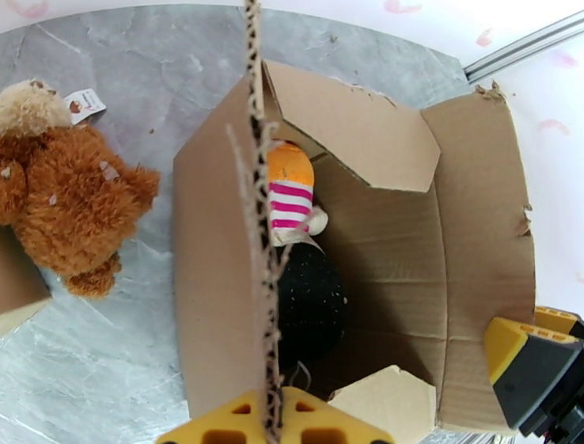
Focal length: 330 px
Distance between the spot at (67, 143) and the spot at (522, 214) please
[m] About 0.294 m.
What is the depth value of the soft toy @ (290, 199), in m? Depth: 0.229 m.
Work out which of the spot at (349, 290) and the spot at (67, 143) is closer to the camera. The spot at (67, 143), it seems.
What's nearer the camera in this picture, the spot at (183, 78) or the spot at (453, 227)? The spot at (453, 227) is closer to the camera.
